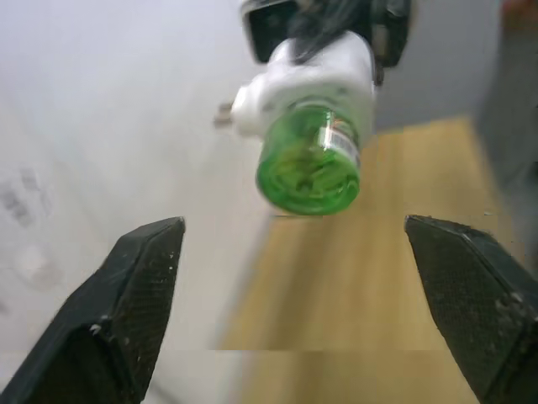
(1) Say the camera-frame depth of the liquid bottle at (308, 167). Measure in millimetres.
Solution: Somewhere near 132 millimetres.
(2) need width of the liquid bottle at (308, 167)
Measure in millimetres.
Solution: Somewhere near 39 millimetres.
